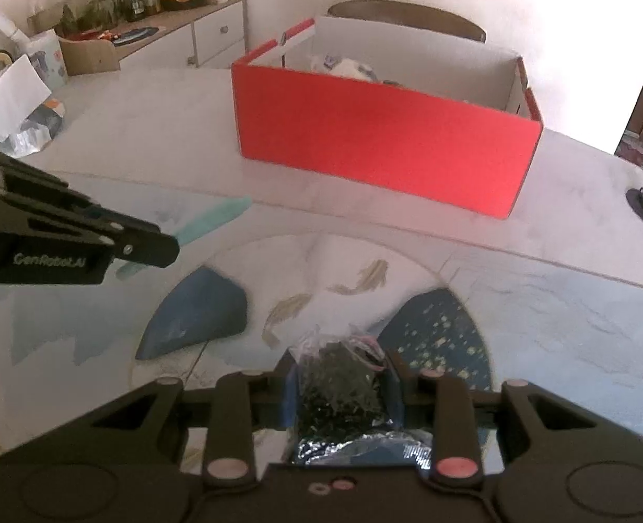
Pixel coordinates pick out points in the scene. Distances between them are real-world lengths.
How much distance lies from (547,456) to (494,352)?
21.6 cm

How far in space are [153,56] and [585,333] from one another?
91.8cm

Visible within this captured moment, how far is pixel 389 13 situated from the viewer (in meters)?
0.933

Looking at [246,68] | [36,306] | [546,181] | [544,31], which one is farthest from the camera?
[544,31]

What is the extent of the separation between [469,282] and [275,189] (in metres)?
0.196

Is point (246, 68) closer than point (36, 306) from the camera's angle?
No

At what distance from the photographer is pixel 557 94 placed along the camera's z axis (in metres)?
0.967

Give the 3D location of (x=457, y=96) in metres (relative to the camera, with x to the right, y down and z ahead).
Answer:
(0.178, -0.220, 0.462)

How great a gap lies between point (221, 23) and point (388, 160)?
916 millimetres

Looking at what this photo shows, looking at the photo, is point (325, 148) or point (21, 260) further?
point (325, 148)

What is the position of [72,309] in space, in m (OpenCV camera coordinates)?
(-0.204, 0.038, 0.269)

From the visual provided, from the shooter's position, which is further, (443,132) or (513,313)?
(443,132)

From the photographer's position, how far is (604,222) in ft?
1.143

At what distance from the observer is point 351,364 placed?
0.410ft

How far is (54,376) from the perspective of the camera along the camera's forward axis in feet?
0.750

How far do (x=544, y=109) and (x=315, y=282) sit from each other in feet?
3.711

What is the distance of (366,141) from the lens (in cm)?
33.4

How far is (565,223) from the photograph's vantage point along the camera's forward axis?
34.3cm

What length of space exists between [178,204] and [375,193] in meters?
0.189

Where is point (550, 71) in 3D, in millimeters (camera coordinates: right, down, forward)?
(685, -583, 925)

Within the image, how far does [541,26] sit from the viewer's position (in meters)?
0.837

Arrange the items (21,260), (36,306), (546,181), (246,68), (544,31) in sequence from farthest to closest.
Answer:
1. (544,31)
2. (546,181)
3. (246,68)
4. (36,306)
5. (21,260)

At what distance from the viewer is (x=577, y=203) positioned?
0.367 m
